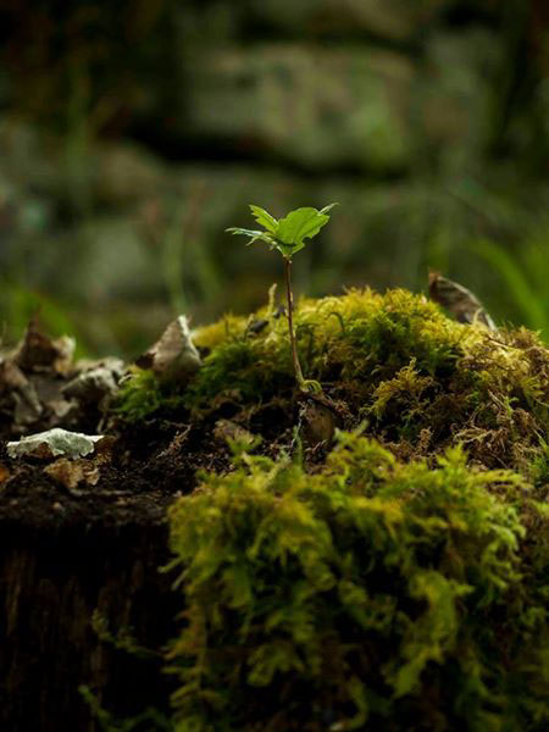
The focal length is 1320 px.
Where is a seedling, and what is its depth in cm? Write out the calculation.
Position in the image: (288, 245)
Endpoints: (286, 216), (303, 389)
Span in pixels = sqrt((303 - 286)**2 + (389 - 216)**2) = 174 px
True span ~ 7.1 cm
Depth = focal length * true span / span in pixels = 1320 * 7.1 / 174 = 53.9 cm
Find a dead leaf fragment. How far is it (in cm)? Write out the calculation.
Position in the image: (54, 444)
Endpoints: (7, 448), (101, 438)
Span in pixels = sqrt((101 - 7)**2 + (448 - 438)**2) = 95 px
True span ~ 4.1 cm
Depth = focal length * true span / span in pixels = 1320 * 4.1 / 95 = 57.0 cm
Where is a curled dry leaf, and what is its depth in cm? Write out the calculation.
Position in the image: (172, 353)
Endpoints: (160, 377), (188, 323)
Span in pixels = sqrt((188 - 160)**2 + (377 - 323)**2) = 61 px
True span ~ 2.9 cm
Depth = focal length * true span / span in pixels = 1320 * 2.9 / 61 = 62.8 cm
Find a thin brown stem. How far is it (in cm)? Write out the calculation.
Position in the image: (292, 325)
Endpoints: (286, 258), (301, 389)
Span in pixels = sqrt((301 - 286)**2 + (389 - 258)**2) = 132 px
True span ~ 5.6 cm
Depth = focal length * true span / span in pixels = 1320 * 5.6 / 132 = 56.0 cm
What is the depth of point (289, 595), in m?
0.463
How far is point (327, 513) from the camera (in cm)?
47.4
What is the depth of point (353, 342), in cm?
59.6
